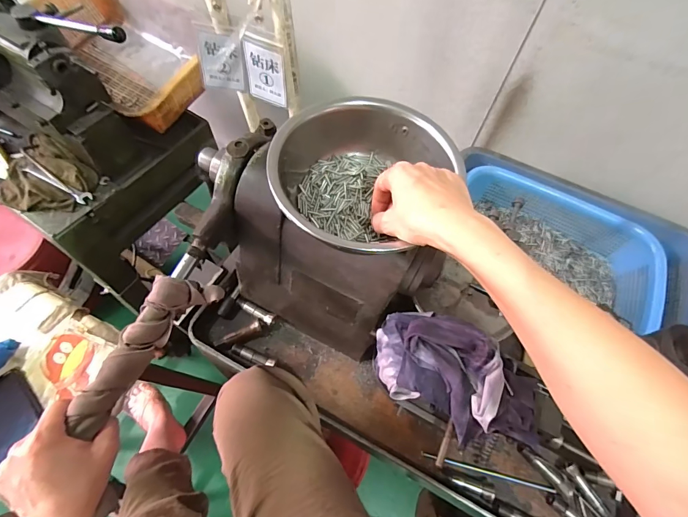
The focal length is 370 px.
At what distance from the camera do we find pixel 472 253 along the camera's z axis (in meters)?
0.259

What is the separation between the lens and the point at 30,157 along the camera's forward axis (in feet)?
2.233

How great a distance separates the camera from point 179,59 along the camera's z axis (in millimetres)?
856

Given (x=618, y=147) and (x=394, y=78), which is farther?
(x=394, y=78)

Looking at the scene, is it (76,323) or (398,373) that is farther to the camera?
(76,323)

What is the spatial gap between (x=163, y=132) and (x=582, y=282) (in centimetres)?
86.3

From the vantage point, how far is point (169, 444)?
0.833 metres

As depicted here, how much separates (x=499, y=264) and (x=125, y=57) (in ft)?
3.167

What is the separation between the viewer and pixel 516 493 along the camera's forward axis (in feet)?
1.754

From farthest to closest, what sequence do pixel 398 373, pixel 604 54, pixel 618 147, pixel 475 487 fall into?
pixel 618 147 → pixel 604 54 → pixel 475 487 → pixel 398 373

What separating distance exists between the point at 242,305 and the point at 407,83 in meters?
0.578

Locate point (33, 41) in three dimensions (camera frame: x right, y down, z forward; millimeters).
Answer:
(-453, -316, 543)

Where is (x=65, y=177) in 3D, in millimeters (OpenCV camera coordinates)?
(-502, -146, 671)

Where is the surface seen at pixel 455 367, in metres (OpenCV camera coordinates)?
(0.109, 0.106, 0.363)

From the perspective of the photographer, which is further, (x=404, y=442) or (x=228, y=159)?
(x=404, y=442)

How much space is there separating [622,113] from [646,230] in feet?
0.641

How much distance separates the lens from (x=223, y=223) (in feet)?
1.441

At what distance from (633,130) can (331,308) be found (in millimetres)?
582

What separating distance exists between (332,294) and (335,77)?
607 millimetres

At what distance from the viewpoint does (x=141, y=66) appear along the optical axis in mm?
854

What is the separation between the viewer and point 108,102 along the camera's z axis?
67.1cm

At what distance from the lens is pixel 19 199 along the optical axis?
25.84 inches

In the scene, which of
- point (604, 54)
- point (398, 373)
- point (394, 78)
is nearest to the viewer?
point (398, 373)
